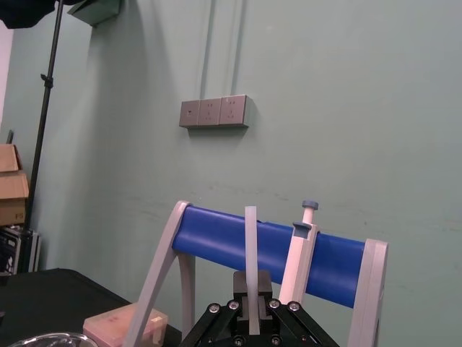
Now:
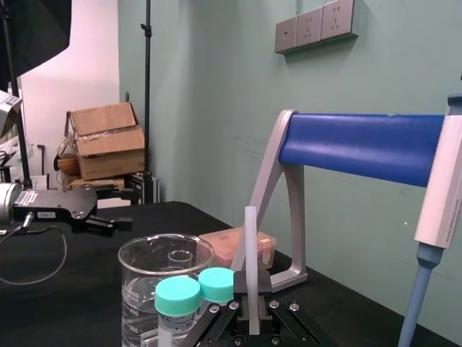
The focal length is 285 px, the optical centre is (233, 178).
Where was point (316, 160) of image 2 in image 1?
[204, 252]
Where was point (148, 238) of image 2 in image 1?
[24, 342]
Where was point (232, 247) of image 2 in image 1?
[122, 331]
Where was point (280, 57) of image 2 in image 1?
[184, 130]
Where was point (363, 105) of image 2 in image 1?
[251, 184]
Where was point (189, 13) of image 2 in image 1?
[98, 69]
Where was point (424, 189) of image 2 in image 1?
hidden
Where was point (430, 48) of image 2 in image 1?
[298, 148]
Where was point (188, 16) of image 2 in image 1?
[96, 72]
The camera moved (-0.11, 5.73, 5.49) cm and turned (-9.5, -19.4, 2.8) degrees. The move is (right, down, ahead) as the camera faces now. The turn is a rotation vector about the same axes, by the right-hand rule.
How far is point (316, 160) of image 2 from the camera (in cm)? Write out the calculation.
Same point in image 1: (204, 252)
Lens distortion: small
Corrected for the turn = (204, 252) rotated by (9.5, 19.4, -2.8) degrees = (304, 203)
Shift in y = 203 − 160 = 43 px
Pixels from centre = 203 − 178 = 25 px
Depth = (focal length × move down − pixels from centre × move ahead) / shift = (285 × 5.73 − 25 × 5.49) / 43 = (1633.05 − 137.25) / 43 = 1495.8 / 43 = 34.8 cm
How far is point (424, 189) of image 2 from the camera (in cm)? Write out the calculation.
Same point in image 1: hidden, so can't triangulate
Depth ≈ 60.4 cm
